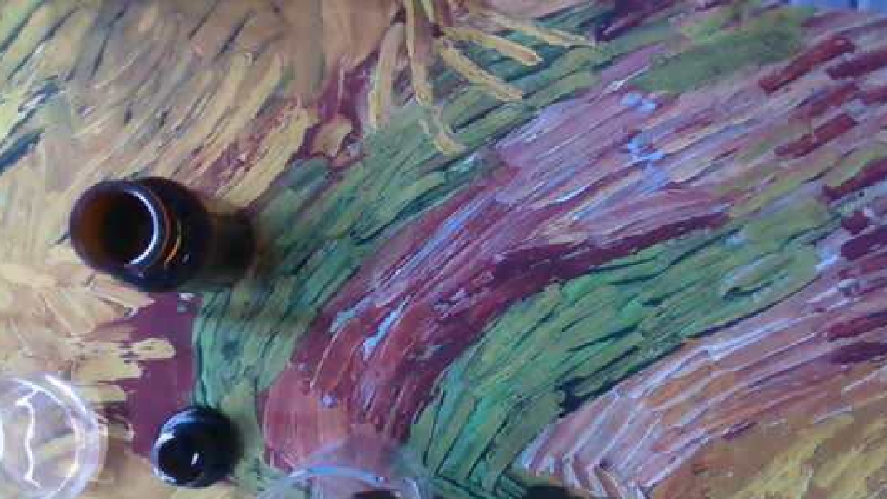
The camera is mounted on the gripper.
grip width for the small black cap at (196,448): 0.043 meters
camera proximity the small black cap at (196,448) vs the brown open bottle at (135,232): the brown open bottle
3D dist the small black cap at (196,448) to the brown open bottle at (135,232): 0.132 meters
